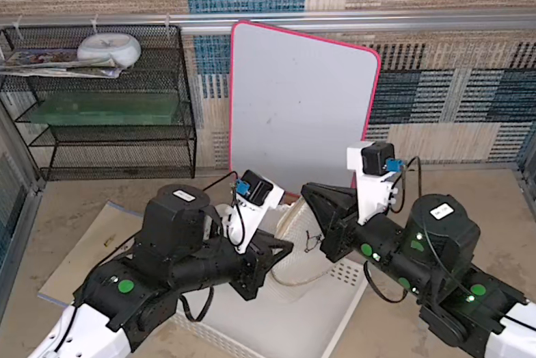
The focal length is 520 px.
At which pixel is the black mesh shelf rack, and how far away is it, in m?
(87, 107), 1.009 m
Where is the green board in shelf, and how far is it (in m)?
(53, 109), 1.005 m
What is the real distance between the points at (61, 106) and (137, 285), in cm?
61.6
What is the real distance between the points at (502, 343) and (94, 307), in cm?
39.8
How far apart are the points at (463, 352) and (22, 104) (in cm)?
98.9
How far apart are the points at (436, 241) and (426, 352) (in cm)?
49.3
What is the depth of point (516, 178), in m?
1.219
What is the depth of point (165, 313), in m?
0.537
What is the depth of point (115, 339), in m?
0.478
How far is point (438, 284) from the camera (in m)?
0.550
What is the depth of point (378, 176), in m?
0.575
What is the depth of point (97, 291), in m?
0.515
